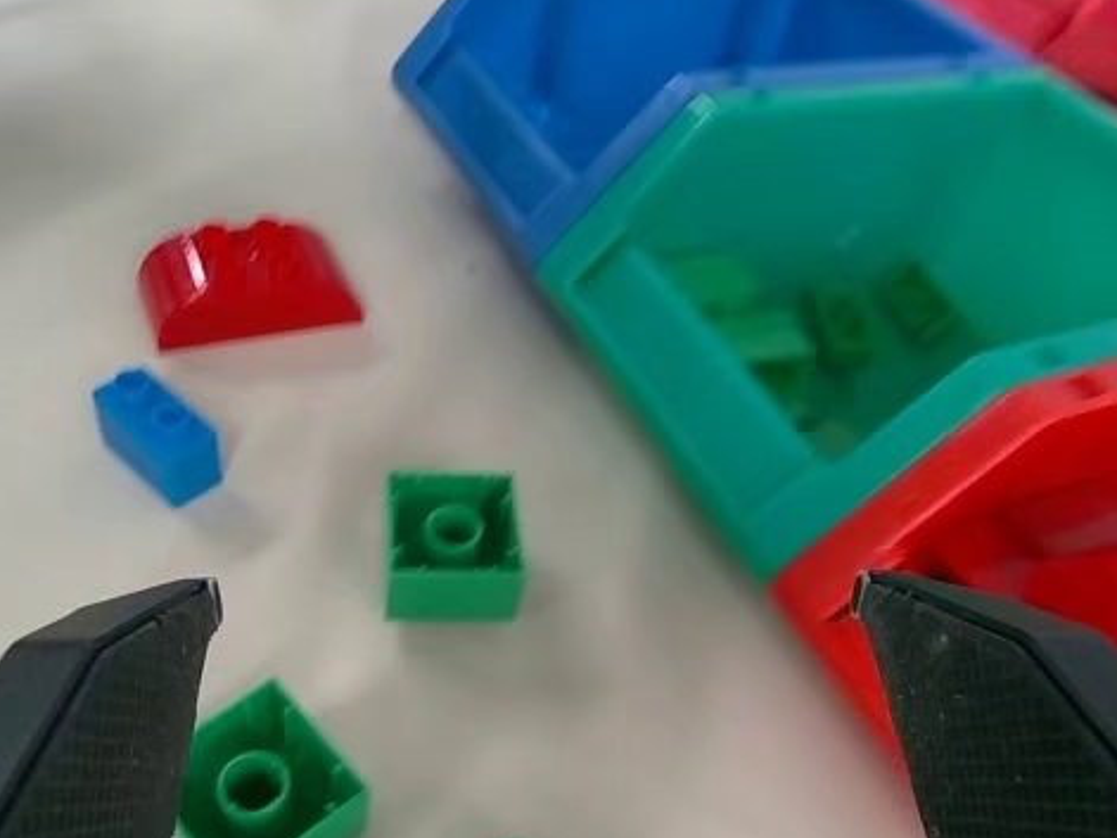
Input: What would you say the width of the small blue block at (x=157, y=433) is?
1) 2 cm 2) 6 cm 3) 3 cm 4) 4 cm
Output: 1
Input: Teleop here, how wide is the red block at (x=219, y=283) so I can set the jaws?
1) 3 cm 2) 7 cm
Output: 1
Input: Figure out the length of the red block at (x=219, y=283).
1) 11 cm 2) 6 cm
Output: 2
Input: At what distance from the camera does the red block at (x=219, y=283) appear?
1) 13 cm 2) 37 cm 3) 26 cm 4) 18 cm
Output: 3
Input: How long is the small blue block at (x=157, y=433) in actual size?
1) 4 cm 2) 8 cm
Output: 1
